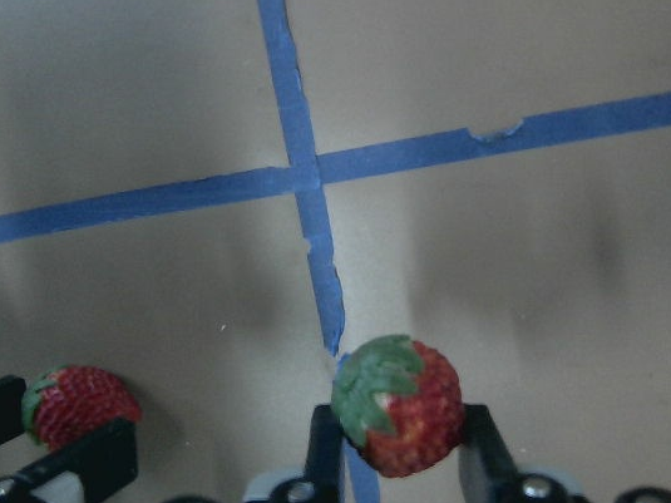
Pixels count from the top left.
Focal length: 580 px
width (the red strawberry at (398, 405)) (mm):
30
